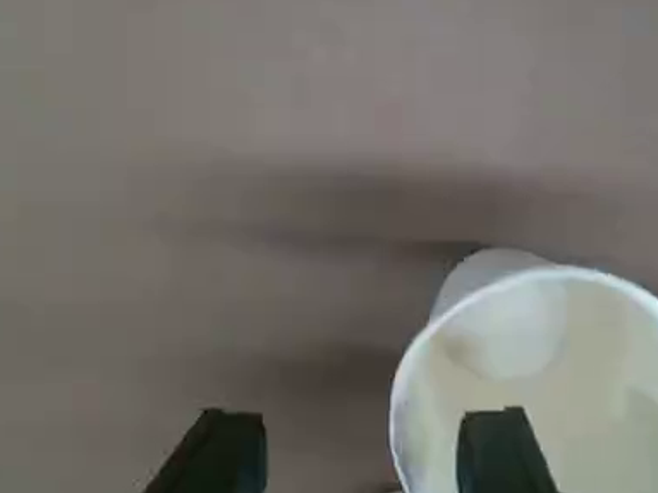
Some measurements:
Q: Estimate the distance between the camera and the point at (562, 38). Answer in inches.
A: about 9.3in
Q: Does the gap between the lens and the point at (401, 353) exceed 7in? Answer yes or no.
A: yes
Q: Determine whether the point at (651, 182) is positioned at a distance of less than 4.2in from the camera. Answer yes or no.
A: no
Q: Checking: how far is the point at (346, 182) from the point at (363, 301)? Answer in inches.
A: about 1.8in
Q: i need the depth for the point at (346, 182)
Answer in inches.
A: about 10.0in
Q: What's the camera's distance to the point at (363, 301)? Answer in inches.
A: about 10.3in
